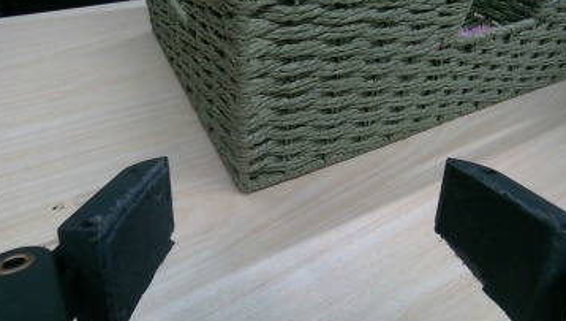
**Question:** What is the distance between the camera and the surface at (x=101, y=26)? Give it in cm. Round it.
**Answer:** 37 centimetres

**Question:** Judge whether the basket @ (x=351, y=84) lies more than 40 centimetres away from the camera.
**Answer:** No

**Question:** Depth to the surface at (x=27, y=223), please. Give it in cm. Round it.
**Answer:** 20 centimetres

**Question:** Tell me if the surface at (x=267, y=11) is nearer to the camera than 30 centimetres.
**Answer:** Yes

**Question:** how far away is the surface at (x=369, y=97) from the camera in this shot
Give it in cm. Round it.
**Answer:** 22 centimetres

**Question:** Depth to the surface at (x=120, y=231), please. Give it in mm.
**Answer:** 71 millimetres

